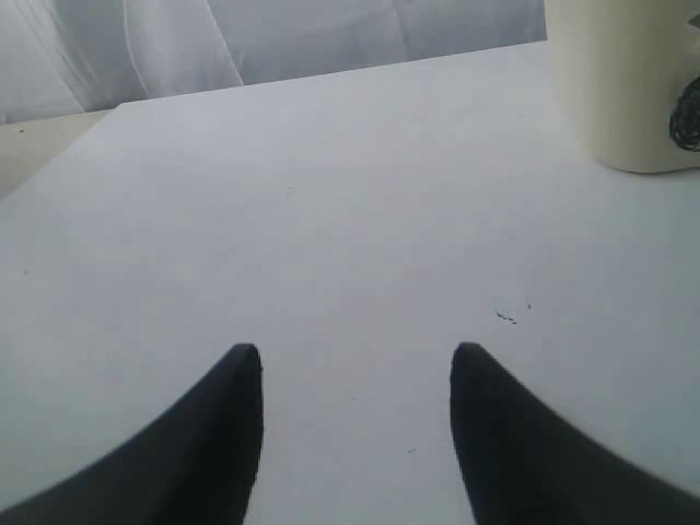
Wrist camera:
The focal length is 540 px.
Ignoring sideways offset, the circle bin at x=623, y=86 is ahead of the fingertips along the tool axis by 26.6 centimetres.
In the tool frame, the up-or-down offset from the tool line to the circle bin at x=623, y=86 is 4.0 centimetres up.
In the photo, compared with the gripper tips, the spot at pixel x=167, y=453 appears lower.
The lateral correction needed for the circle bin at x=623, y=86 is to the right.
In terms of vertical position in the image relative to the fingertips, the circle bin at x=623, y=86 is further up.
